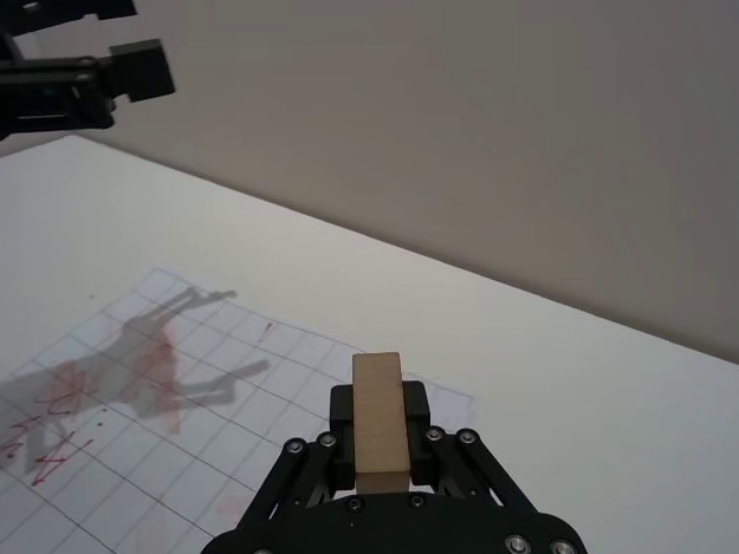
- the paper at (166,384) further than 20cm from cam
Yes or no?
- yes
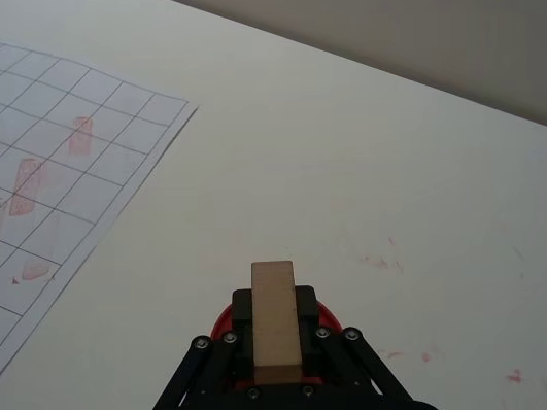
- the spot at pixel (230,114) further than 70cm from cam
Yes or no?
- no
